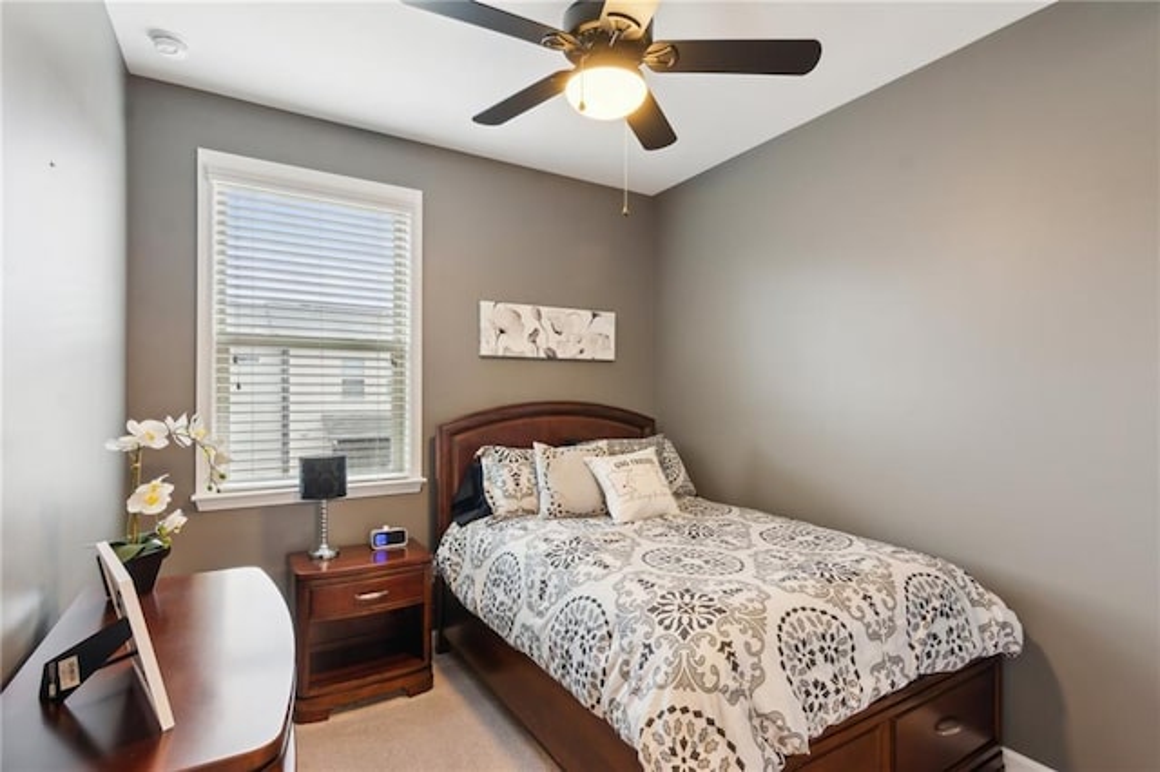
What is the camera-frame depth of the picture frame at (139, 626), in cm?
93.8
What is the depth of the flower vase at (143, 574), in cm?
155.9
